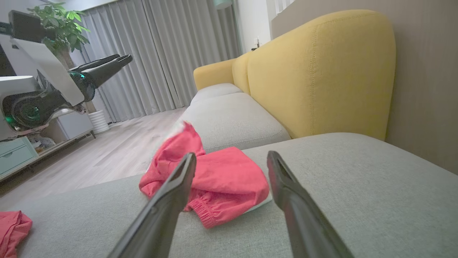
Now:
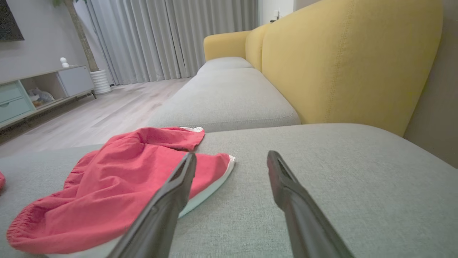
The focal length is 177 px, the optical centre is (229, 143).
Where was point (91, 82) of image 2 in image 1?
[90, 123]
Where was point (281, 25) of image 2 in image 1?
[261, 52]
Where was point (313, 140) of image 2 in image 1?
[299, 153]
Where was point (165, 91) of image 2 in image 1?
[162, 123]
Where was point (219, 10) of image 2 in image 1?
[204, 44]
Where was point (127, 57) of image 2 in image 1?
[123, 95]
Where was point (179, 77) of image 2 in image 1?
[174, 108]
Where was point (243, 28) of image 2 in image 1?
[228, 56]
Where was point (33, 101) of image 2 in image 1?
[35, 148]
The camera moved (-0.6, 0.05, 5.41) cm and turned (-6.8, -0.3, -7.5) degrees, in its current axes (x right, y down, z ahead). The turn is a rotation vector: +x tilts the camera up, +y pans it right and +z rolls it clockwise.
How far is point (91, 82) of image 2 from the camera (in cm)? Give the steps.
Match in image 1: (90, 123)
Lens distortion: small
Corrected for the turn = (90, 123) rotated by (6.8, 0.3, 7.5) degrees = (93, 83)
Disparity in x = 93 - 91 = 2 px, too small to triangulate
Estimated depth ≈ 245.8 cm
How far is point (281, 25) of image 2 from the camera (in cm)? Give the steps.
Match in image 1: (261, 52)
Lens distortion: small
Corrected for the turn = (261, 52) rotated by (6.8, 0.3, 7.5) degrees = (278, 29)
Disparity in y = 29 - 25 = 4 px, too small to triangulate
Estimated depth ≈ 94.3 cm
